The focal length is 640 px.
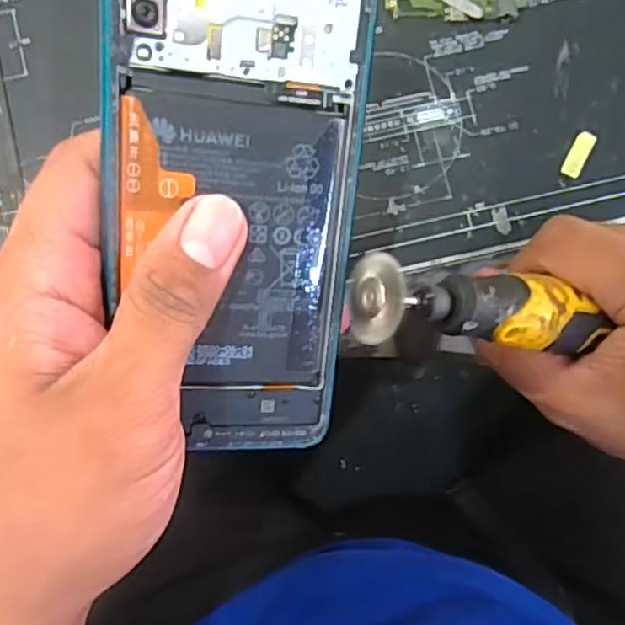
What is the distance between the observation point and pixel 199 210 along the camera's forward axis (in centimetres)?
17.7

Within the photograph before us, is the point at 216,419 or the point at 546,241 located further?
the point at 546,241

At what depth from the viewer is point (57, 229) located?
172 mm

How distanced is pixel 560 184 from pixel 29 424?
25.5 centimetres

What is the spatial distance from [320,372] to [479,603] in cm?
18.3

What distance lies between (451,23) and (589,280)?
157 millimetres

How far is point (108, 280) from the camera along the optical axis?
7.21 inches

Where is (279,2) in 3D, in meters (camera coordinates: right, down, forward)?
(-0.009, -0.082, 0.178)

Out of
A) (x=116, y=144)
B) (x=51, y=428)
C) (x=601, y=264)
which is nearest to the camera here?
(x=51, y=428)

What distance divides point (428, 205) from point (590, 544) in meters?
0.28

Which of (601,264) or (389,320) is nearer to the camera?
(389,320)

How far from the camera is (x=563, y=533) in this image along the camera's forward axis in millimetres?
442

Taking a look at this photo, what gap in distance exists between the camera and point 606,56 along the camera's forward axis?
0.32 meters

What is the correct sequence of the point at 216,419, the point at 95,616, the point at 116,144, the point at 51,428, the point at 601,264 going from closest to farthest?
the point at 51,428 → the point at 116,144 → the point at 216,419 → the point at 601,264 → the point at 95,616

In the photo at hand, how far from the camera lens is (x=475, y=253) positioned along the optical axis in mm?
299

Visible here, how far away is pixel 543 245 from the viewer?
23.4cm

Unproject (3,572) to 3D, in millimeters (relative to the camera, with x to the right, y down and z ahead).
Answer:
(-80, 68, 160)

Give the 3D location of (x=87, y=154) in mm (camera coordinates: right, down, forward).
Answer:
(-62, -43, 180)

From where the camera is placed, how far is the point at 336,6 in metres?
0.18

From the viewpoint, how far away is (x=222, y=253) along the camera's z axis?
179mm

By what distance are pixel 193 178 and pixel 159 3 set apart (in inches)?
1.71

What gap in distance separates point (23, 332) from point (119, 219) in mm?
42

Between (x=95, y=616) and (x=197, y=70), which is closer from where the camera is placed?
(x=197, y=70)
